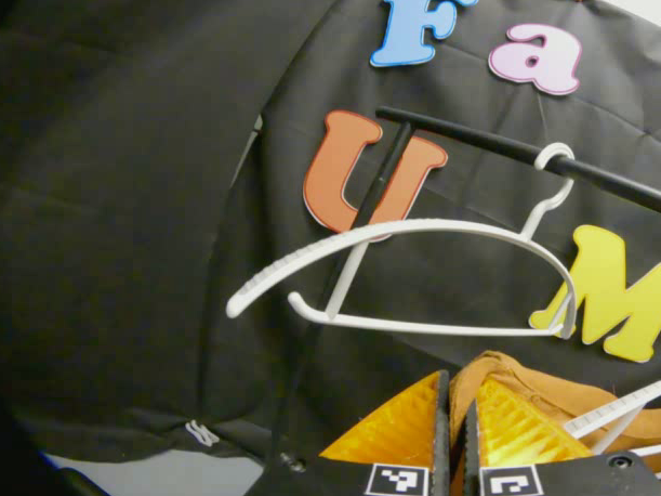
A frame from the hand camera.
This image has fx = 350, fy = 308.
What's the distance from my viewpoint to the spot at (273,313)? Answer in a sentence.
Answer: The spot at (273,313) appears at a camera distance of 82.1 cm.
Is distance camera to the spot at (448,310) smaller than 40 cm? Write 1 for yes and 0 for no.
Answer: 0
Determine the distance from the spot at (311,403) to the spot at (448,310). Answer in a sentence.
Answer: A string stretched from the spot at (311,403) to the spot at (448,310) would measure 47.0 cm.
